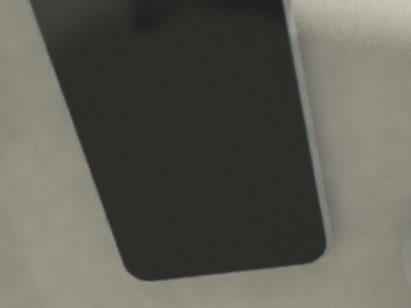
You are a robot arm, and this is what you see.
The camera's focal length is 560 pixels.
From the look of it, the surface at (385, 262) is 0.19 meters from the camera.
Of the two, the surface at (58, 57) and the surface at (72, 172), the farther is the surface at (72, 172).
The camera is separated from the surface at (204, 150) by 0.17 meters.
From the viewpoint of this photo, the phone at pixel (192, 132) is 0.17 meters away.
The range from the camera to the surface at (383, 170) is 0.18 meters.
The surface at (122, 244) and the phone at pixel (192, 132) sit about 0.05 meters from each other.
The surface at (36, 71) sits 0.18 meters from the camera.
Looking through the camera, the surface at (122, 244) is about 0.19 meters away.
